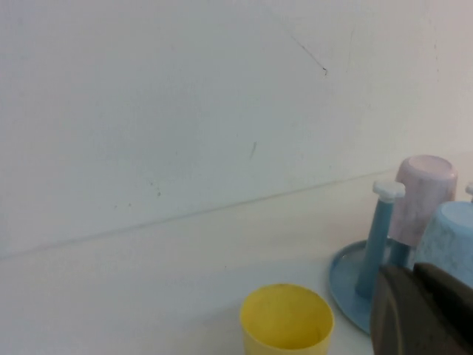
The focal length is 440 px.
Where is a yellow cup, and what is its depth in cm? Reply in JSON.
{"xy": [286, 319], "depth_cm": 41.6}
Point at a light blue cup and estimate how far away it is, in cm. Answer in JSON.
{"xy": [446, 247], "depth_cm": 39.1}
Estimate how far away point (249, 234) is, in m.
0.629
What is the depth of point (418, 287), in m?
0.095
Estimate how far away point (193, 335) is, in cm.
46.7
